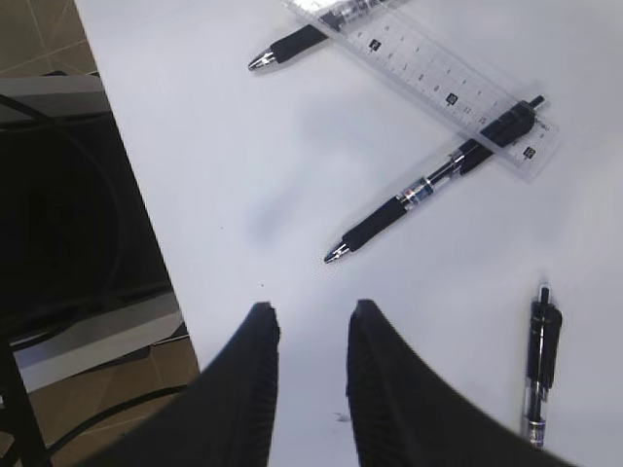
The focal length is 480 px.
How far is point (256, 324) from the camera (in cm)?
10.1
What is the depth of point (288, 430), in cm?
29.1
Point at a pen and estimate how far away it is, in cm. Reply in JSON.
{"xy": [546, 318], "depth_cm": 26.8}
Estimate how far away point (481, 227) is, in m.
0.274
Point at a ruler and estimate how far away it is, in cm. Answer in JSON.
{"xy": [373, 29], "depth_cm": 25.9}
